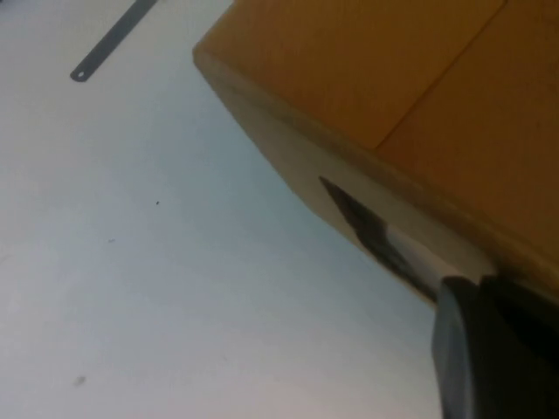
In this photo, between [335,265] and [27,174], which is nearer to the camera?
[335,265]

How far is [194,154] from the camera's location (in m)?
0.507

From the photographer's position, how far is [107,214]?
0.499m

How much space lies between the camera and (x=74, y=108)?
59.4cm

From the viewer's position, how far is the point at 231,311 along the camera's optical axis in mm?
410

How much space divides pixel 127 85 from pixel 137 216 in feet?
0.590

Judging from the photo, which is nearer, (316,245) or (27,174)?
(316,245)

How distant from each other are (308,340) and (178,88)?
1.034 feet

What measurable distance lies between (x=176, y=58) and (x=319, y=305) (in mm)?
341

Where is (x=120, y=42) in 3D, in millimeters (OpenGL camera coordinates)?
(-180, 206, -632)

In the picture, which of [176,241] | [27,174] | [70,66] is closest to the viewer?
[176,241]

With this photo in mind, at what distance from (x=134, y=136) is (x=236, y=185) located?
0.461ft

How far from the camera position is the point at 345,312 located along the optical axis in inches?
15.08

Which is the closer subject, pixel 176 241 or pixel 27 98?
pixel 176 241

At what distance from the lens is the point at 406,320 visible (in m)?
0.368

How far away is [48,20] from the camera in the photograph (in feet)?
2.303

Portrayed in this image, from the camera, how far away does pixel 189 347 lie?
40.4 centimetres

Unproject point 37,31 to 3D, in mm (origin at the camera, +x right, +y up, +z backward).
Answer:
(-306, 241, -696)

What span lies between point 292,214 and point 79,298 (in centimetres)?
19.7

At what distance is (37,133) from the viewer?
1.934ft

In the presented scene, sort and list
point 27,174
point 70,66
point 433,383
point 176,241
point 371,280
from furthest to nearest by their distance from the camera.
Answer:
point 70,66
point 27,174
point 176,241
point 371,280
point 433,383

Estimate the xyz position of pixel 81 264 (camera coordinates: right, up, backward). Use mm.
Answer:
(-171, -44, -477)

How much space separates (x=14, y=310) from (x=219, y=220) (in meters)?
0.199
